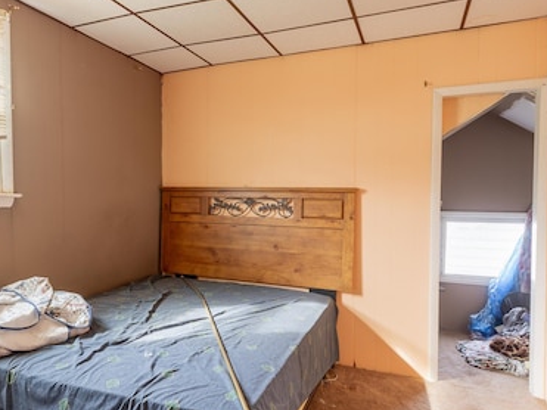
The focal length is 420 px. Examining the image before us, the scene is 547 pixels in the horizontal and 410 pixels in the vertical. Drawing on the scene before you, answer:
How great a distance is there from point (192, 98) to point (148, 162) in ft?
2.20

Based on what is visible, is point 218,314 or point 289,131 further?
point 289,131

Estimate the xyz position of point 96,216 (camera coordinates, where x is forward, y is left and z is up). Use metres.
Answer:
(2.73, 1.23, -0.08)

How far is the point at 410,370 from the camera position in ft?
9.96

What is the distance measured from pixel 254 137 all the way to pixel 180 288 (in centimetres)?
131

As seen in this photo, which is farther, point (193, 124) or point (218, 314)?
point (193, 124)

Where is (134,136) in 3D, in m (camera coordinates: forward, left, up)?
(3.17, 1.10, 0.54)

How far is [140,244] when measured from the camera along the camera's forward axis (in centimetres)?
326

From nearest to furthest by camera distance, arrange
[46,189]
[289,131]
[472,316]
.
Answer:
[46,189]
[289,131]
[472,316]

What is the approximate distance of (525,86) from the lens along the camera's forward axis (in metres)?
2.86

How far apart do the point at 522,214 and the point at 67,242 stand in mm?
4035

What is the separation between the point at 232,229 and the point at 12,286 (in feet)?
5.71

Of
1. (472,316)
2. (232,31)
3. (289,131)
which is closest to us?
(232,31)

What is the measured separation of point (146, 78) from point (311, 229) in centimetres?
181

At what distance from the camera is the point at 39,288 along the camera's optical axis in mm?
1939

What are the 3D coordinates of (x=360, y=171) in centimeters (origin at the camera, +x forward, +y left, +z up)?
(313, -59, 23)

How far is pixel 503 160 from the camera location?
14.4ft

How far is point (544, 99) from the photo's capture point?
2.82 meters

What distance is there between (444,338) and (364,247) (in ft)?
5.24

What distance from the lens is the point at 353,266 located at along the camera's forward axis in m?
3.10

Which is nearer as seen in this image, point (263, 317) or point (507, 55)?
point (263, 317)

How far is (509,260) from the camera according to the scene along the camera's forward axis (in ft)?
14.0

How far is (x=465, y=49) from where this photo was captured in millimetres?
2958
